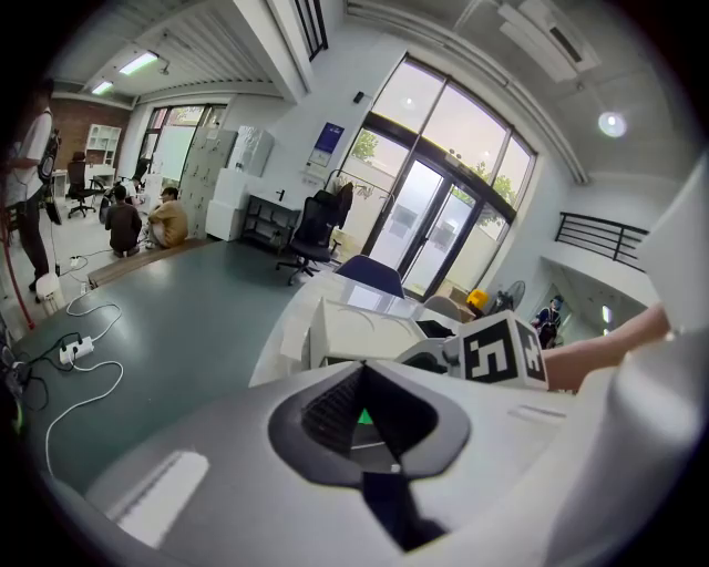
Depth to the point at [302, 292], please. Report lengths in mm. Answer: 462
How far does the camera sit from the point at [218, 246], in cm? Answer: 174.9
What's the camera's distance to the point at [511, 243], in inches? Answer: 93.7
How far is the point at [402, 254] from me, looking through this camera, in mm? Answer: 2821
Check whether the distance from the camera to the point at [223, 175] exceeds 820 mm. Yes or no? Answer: Yes
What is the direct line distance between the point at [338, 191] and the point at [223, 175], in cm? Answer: 158.5
